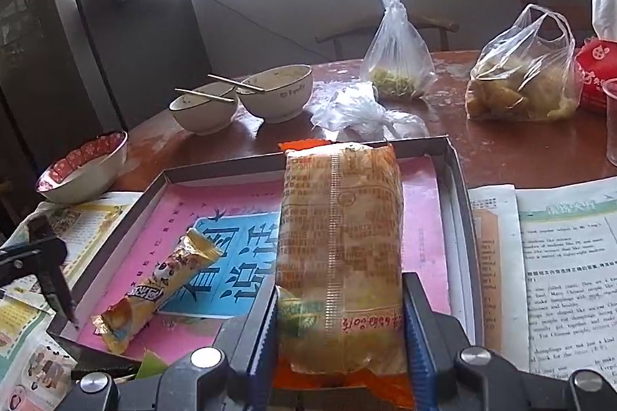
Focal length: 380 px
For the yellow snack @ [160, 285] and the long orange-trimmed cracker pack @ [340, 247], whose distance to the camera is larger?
The yellow snack, by depth.
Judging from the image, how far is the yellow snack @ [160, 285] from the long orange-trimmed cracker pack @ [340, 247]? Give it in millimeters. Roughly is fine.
About 198 millimeters.
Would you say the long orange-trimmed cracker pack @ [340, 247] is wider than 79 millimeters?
No
